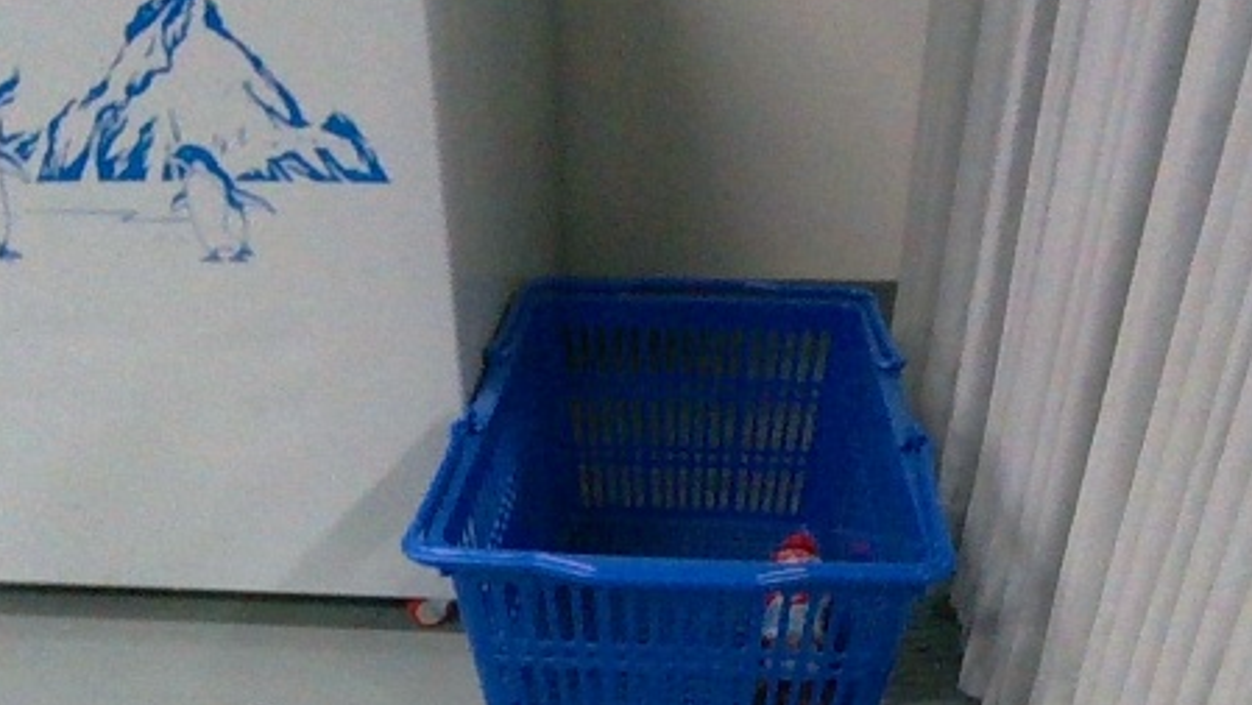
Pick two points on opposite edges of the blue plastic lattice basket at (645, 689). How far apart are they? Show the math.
Actual span ≈ 32.3 cm
Edges: (405, 543), (949, 543)
Span in pixels = 949 - 405 = 544 px
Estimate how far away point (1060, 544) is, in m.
0.715
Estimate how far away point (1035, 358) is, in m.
0.720
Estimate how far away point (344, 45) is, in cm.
68.1
